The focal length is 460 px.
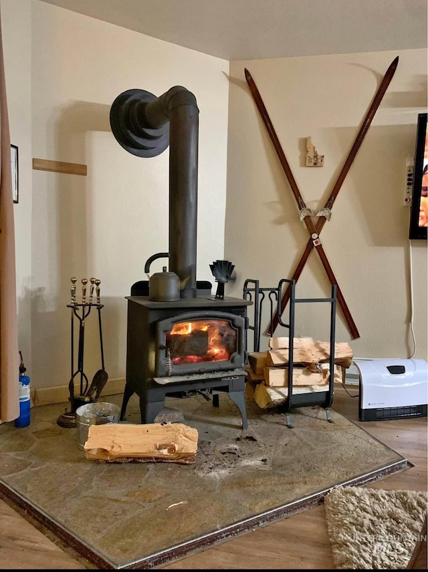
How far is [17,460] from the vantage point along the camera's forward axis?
2.09 metres

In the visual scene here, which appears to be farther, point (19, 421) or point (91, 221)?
point (91, 221)

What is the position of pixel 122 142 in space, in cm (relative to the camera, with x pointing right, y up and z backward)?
(-60, 94, -302)

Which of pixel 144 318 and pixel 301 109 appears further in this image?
pixel 301 109

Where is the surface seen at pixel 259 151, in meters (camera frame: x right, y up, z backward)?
(0.34, 1.00, -3.44)

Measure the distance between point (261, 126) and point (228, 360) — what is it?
1.89 metres

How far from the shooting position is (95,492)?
1.83m

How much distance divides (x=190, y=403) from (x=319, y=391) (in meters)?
0.83

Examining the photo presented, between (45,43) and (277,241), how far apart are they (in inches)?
77.6

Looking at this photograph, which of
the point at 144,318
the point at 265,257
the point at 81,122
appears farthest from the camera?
the point at 265,257

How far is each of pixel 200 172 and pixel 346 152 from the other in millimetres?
1054

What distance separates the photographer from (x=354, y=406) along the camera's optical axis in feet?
9.67

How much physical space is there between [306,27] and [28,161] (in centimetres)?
191

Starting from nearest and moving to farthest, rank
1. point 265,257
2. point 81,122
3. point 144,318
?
point 144,318
point 81,122
point 265,257

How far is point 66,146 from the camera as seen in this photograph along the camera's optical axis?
285 cm

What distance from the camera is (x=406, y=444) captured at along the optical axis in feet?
7.86

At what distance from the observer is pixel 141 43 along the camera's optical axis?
3068mm

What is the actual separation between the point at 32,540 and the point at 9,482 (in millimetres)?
403

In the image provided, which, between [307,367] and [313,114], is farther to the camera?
[313,114]

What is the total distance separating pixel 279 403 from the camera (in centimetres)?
262

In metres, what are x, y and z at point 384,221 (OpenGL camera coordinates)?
(1.22, 0.46, -3.28)

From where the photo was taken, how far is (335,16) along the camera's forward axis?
277 cm

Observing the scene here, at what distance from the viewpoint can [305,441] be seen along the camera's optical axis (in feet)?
7.75
